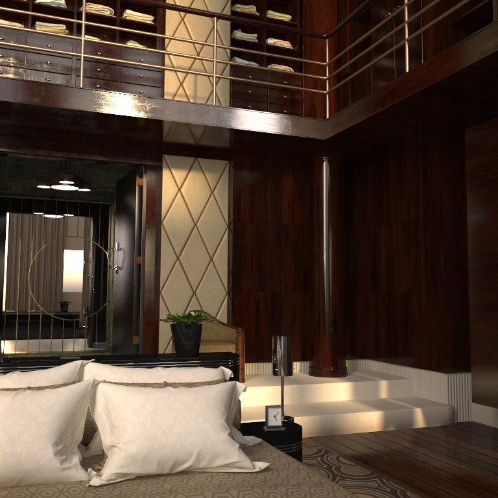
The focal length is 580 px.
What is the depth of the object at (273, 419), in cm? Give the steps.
Opposite edges: (273, 405), (273, 431)
Real span ≈ 11.0 cm
Apparent span = 431 - 405 = 26 px
Distance = focal length · real span / apparent span = 580 · 11.0 / 26 = 245.4 cm
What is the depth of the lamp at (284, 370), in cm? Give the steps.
Opposite edges: (282, 335), (283, 423)
Real span ≈ 40.3 cm
Apparent span = √((283 - 282)² + (423 - 335)²) = 88 px
Distance = focal length · real span / apparent span = 580 · 40.3 / 88 = 265.6 cm
